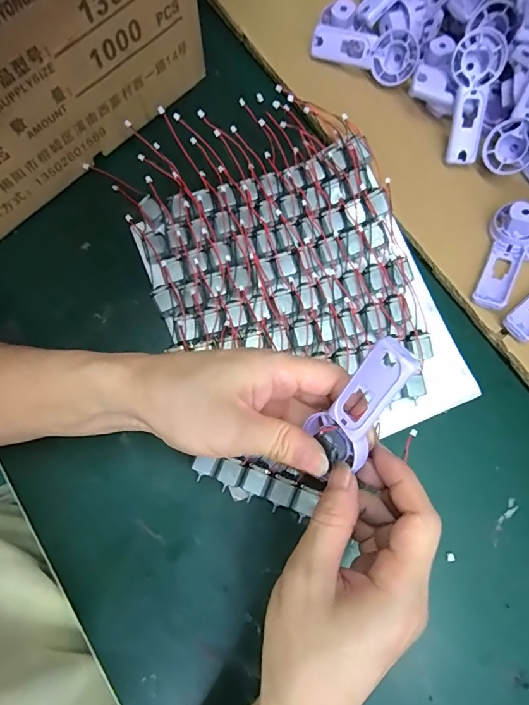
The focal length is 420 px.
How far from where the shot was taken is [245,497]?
309 mm

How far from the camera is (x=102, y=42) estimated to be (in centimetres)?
29.3

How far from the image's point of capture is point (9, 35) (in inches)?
9.73

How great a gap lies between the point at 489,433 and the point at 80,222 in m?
0.399

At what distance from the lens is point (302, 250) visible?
1.123 ft

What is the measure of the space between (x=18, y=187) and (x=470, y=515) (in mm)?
432

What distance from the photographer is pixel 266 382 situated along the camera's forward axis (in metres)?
0.227

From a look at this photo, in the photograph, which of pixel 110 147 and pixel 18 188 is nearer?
pixel 18 188

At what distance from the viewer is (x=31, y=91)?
0.281m

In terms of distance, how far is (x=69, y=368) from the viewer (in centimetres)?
23.9

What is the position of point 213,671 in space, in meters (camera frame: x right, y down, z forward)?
(-0.035, 0.218, 0.282)

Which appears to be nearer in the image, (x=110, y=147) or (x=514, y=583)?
(x=514, y=583)

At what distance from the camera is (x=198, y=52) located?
366mm

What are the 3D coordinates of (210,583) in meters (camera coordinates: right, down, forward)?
(-0.040, 0.168, 0.301)

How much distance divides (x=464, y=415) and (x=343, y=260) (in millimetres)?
157

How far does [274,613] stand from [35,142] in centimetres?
35.1

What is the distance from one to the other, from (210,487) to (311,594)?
0.441 feet

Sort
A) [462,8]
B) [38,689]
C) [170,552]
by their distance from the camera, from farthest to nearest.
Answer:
[462,8] > [170,552] > [38,689]

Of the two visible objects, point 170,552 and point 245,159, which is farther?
point 245,159

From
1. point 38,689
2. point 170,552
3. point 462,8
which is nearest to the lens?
point 38,689

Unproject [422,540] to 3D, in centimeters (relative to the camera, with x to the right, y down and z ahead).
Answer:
(7.5, 8.9, 19.7)

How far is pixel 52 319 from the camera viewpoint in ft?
1.126

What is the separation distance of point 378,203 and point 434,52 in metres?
0.152
